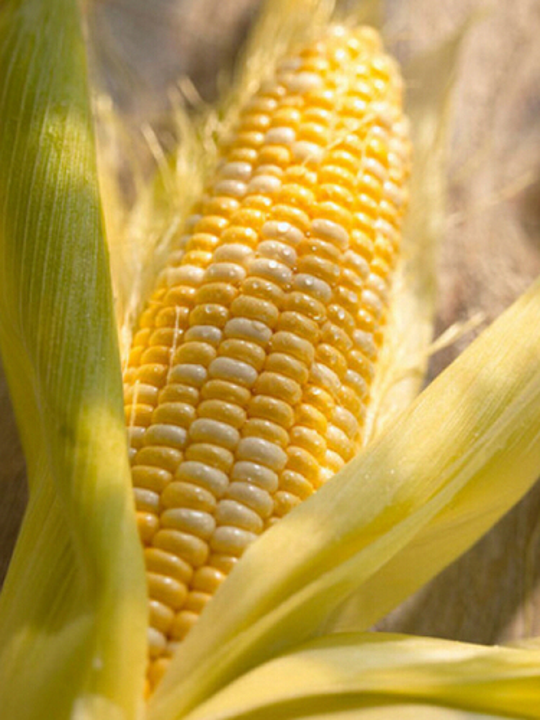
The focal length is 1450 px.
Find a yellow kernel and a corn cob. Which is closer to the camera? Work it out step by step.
Yellow kernel: pixel (182, 546), depth ≈ 24.0 cm
Corn cob: pixel (264, 321), depth ≈ 26.4 cm
Compare the depths: 24.0 < 26.4
Answer: yellow kernel
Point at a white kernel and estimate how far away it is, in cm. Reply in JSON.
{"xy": [189, 522], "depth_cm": 24.2}
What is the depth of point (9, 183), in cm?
25.3
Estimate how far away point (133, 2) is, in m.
0.35
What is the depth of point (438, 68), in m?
0.33
